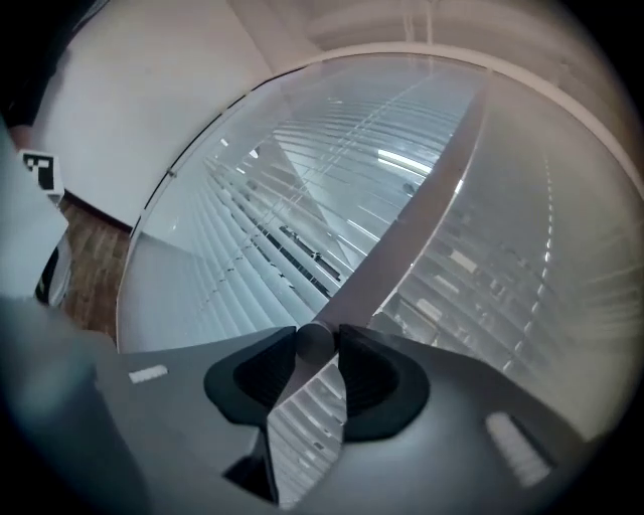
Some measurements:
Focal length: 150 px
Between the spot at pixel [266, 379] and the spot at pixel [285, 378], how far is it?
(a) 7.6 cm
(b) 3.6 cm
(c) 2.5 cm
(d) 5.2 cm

(c)

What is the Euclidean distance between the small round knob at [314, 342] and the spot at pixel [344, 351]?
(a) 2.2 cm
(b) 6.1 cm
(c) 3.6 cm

(a)

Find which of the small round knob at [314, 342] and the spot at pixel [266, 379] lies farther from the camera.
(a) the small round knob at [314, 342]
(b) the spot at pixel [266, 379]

(a)

